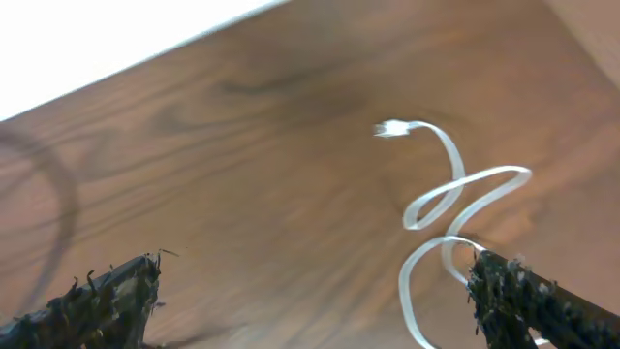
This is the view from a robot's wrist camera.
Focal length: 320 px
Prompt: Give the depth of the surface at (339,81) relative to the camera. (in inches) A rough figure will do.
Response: 14 inches

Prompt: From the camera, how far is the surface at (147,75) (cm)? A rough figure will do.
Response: 35 centimetres

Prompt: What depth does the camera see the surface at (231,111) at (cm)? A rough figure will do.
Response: 34 centimetres

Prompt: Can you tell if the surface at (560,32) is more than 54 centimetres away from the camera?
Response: No

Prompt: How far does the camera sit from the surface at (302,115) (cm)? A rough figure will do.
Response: 34 centimetres

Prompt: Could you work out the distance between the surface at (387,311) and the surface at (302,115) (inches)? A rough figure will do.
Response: 8 inches

